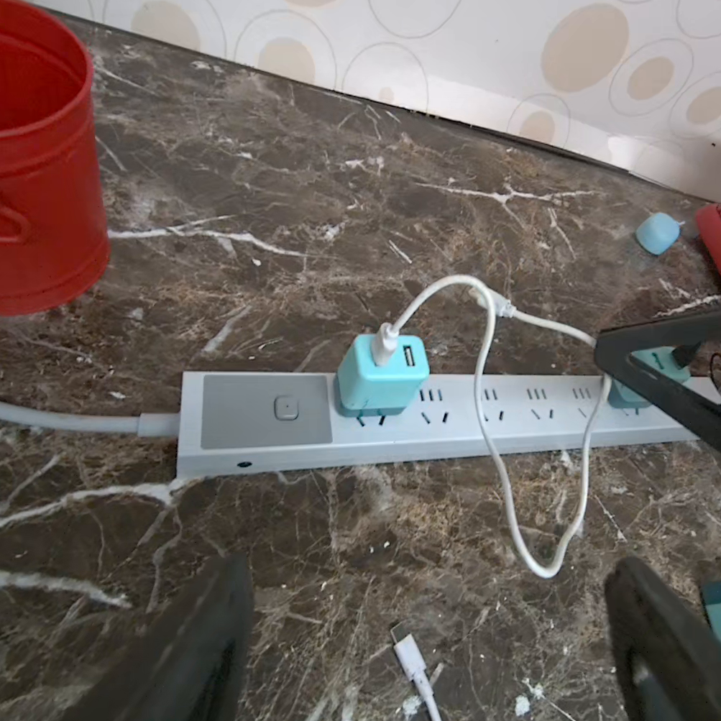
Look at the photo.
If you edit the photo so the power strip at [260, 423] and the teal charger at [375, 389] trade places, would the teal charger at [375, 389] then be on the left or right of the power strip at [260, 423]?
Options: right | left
left
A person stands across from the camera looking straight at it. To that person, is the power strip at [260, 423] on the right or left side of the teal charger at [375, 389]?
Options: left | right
right
